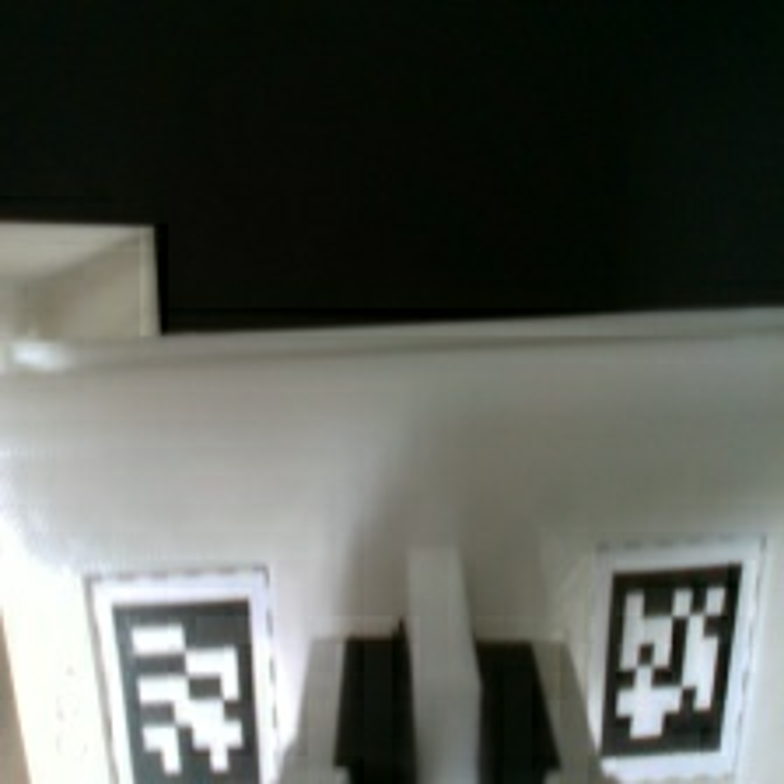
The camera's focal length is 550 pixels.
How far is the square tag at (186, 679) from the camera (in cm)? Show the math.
Actual size ≈ 2.5 cm
Opposite edges: (107, 684), (272, 675)
Size in pixels = √((272 - 107)² + (684 - 675)²) = 165 px
Depth = focal length × actual size / size in pixels = 550 × 2.5 / 165 = 8.3 cm
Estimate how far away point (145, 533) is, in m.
0.080
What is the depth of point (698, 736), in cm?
8.9
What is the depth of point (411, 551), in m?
0.082
